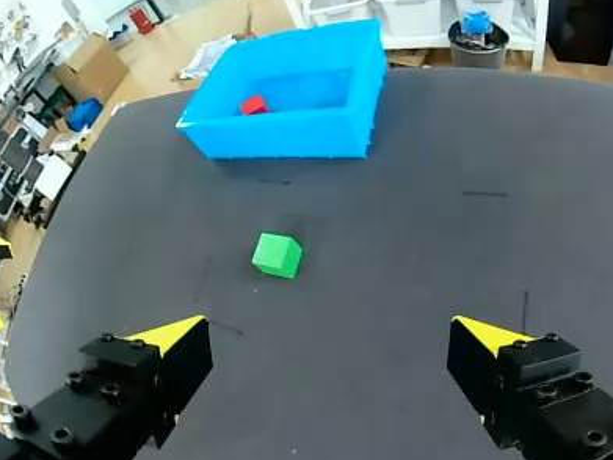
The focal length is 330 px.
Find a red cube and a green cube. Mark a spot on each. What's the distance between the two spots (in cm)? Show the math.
Red cube: pixel (253, 105), depth ≈ 38.7 cm
Green cube: pixel (276, 255), depth ≈ 27.5 cm
Gap in the image plane ≈ 17.4 cm
Depth gap = 38.7 − 27.5 = 11.2 cm
Distance = √(gap in the image plane² + depth gap²) = √(17.4² + 11.2²) = 20.7 cm
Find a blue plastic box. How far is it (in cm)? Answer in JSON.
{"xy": [319, 76], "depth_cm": 42.9}
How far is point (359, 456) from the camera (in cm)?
19.7
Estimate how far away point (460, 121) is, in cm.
32.7
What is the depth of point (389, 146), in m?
0.34
